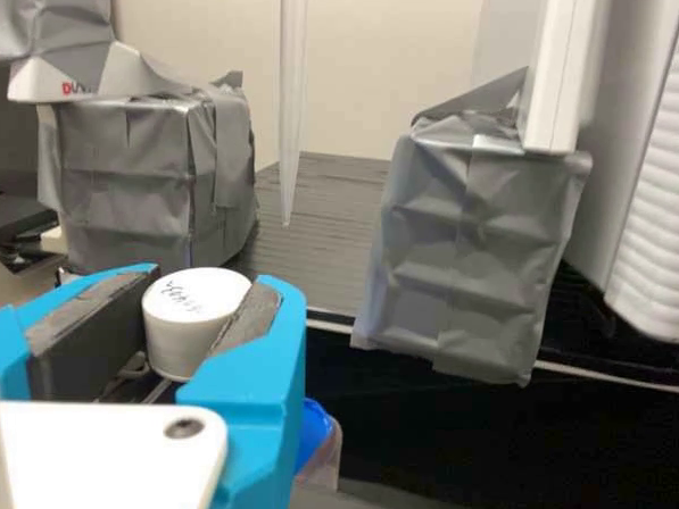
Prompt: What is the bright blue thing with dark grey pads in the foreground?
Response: a robot gripper

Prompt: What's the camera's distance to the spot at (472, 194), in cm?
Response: Roughly 22.9 centimetres.

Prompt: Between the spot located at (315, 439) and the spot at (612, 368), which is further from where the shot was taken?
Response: The spot at (612, 368) is more distant.

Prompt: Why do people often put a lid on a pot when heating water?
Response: A lid keeps the heat in, so the water boils sooner.

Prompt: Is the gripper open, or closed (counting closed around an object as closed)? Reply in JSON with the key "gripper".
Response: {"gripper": "closed"}

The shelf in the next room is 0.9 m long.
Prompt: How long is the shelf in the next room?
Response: The shelf in the next room is 0.9 m long.

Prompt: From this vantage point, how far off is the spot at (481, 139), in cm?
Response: Maybe 22.4 centimetres.

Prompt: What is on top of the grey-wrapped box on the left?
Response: a pale grey item with red lettering

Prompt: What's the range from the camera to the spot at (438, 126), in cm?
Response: Somewhere near 23.1 centimetres.

